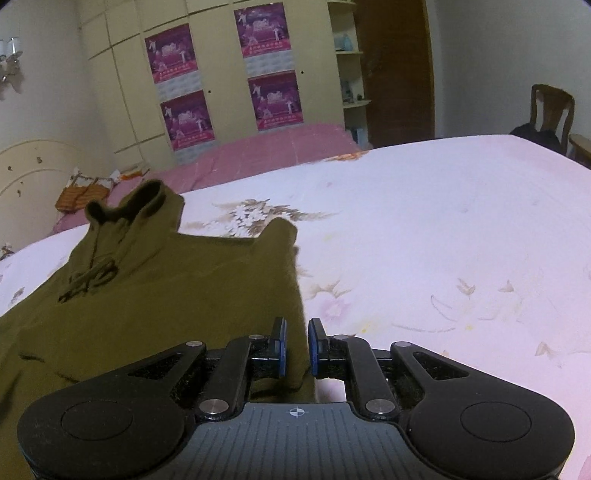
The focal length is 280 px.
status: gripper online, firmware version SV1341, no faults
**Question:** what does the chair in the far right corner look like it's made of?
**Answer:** dark wood, it seems

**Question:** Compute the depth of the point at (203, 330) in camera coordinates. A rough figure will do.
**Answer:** 18 centimeters

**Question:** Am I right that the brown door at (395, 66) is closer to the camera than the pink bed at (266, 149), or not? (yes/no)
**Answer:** no

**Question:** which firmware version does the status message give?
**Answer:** SV1341

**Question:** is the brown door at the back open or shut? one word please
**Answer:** shut

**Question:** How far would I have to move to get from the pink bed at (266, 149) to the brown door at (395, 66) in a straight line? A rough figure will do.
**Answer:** 160 centimeters

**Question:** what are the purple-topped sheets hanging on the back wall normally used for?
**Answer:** they look like calendars, which are used for keeping track of dates.

